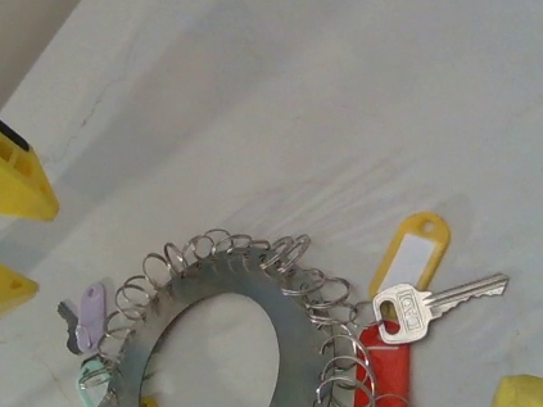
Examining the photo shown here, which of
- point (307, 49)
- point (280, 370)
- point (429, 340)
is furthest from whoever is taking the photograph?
point (307, 49)

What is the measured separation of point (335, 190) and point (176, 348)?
4.77 inches

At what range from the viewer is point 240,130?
12.78 inches

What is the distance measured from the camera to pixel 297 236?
262mm

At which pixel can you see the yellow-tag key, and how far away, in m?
(413,251), 0.224 m

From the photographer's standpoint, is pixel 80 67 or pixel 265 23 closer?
pixel 265 23

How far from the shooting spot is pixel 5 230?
0.442m

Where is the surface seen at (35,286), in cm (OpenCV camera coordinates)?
(-11.0, 3.9, 22.5)

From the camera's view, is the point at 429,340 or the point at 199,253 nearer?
the point at 429,340

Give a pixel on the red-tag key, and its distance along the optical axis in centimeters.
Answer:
(385, 379), 20.2 centimeters

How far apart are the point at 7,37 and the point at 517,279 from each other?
68.1cm

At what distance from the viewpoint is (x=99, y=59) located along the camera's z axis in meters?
0.490

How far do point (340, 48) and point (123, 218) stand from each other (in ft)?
0.603

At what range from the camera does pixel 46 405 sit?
0.309m

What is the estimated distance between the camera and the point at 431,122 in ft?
0.817

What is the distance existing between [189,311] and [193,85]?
0.180 metres

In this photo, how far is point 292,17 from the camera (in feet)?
1.140

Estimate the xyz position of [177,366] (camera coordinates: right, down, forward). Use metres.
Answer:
(-0.050, 0.088, 0.266)

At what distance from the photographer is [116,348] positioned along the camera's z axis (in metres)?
0.298
